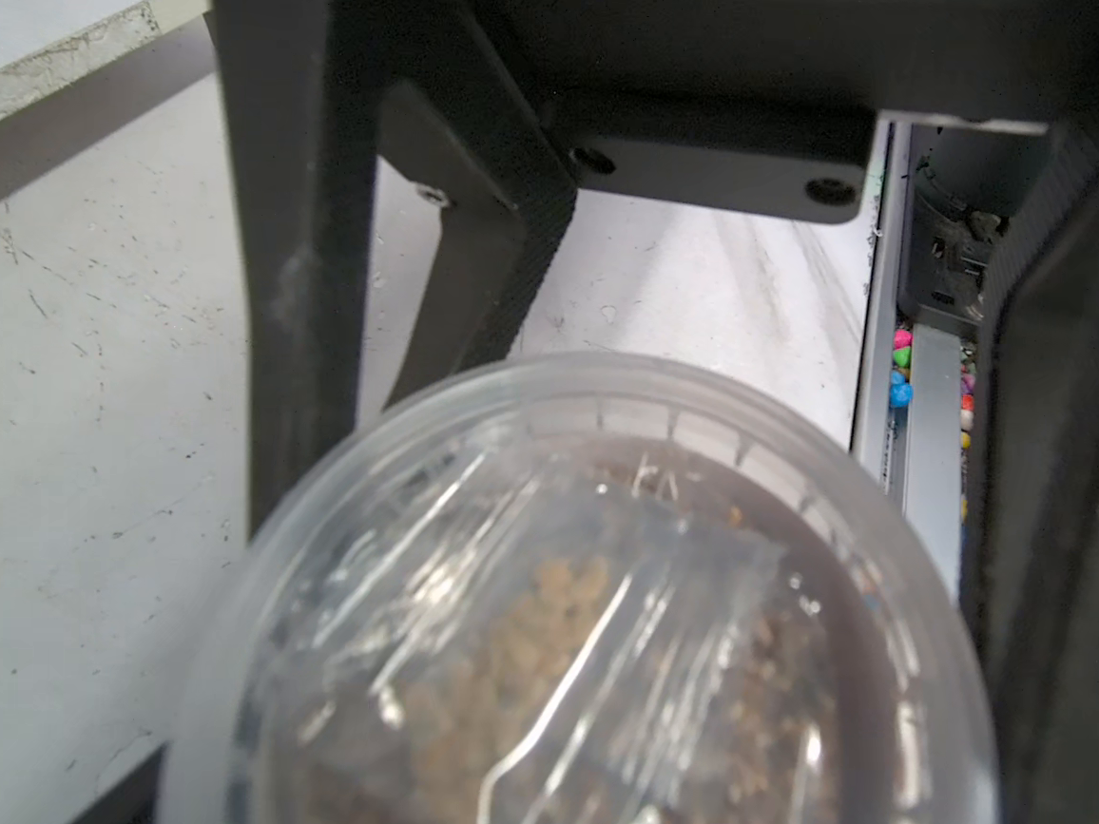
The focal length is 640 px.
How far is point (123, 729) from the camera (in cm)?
17.3
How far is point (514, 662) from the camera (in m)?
0.060
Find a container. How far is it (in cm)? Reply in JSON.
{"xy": [588, 659], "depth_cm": 6.1}
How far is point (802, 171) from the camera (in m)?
0.096
